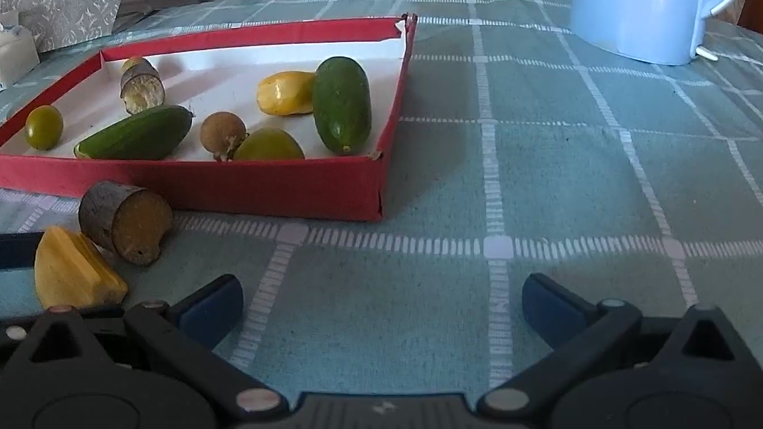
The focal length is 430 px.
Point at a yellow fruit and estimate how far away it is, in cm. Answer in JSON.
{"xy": [286, 93], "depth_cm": 25.4}
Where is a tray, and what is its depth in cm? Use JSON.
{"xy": [210, 72], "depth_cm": 34.2}
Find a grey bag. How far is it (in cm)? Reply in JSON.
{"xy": [70, 5], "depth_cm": 48.1}
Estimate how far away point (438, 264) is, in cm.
17.1
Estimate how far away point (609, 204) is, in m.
0.19
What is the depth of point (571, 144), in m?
0.23
